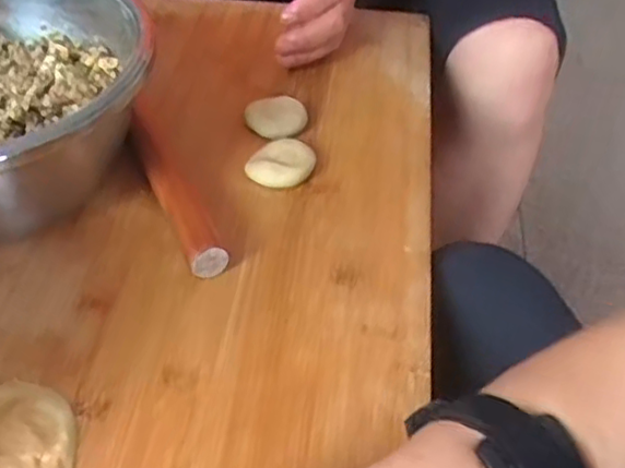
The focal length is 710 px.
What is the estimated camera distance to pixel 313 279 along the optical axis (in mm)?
444

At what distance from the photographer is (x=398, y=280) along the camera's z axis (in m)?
0.449

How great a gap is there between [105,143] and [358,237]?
7.16 inches

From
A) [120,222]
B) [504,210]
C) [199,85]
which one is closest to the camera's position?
[120,222]

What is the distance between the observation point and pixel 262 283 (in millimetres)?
435

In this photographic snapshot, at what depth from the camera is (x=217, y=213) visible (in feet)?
1.526

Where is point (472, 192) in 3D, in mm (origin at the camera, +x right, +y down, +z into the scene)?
(156, -39, 732)

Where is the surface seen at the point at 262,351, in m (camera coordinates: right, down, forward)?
(-0.029, 0.068, 0.403)

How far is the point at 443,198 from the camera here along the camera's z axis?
74.7 cm

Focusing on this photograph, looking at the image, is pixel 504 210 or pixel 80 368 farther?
pixel 504 210

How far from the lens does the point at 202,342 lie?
1.310 ft

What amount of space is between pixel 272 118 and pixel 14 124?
0.615ft

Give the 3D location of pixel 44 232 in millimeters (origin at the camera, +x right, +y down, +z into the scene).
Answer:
(-179, -1, 456)

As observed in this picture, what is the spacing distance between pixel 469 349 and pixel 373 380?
7.9 centimetres

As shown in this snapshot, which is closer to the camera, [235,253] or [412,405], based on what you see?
[412,405]

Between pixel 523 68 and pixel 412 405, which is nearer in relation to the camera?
pixel 412 405

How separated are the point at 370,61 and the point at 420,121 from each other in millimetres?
82

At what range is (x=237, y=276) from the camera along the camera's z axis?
43.6cm

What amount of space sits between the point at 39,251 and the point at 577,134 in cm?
112.9

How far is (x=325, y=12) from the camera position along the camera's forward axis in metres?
0.574

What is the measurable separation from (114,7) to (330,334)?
0.275m

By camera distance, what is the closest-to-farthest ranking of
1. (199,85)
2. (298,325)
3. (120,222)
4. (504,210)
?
(298,325) → (120,222) → (199,85) → (504,210)

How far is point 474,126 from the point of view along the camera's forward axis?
687 mm
